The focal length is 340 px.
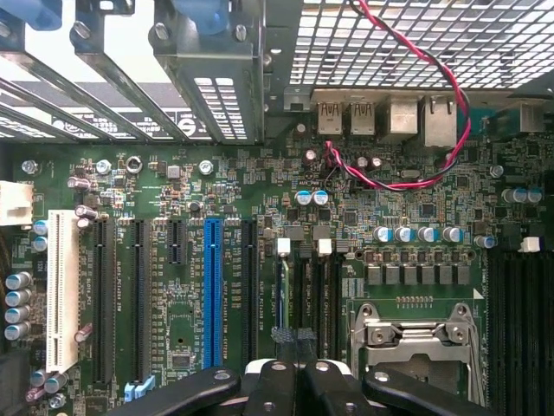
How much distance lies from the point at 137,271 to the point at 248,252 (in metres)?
0.06

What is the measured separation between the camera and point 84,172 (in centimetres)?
19.7

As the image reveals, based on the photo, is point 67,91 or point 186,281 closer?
point 67,91

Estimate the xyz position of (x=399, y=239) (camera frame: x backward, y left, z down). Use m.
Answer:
(-0.196, -0.071, 0.016)

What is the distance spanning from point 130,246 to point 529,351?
0.24 m

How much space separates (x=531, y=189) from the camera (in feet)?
0.65

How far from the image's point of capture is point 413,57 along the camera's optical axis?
0.13 m

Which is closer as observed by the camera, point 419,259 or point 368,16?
point 368,16

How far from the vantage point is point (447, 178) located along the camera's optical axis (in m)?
0.20

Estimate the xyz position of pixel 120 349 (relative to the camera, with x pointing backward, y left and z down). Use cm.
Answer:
(-19.5, 9.0, 7.9)

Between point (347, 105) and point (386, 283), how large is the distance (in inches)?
4.06

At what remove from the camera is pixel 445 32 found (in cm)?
11.4

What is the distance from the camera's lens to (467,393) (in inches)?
7.82

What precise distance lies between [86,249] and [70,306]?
0.106 ft

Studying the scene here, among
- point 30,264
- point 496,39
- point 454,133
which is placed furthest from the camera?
point 30,264

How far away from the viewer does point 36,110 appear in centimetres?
14.0

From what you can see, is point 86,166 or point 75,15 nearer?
point 75,15

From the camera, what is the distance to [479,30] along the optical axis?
114mm

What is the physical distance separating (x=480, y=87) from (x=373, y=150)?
61 millimetres

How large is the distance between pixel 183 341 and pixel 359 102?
0.546 ft

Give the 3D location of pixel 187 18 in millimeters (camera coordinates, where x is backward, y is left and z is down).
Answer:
(-87, 23, -50)

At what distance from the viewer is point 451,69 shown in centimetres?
14.5

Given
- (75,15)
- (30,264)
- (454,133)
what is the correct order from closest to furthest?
(75,15)
(454,133)
(30,264)
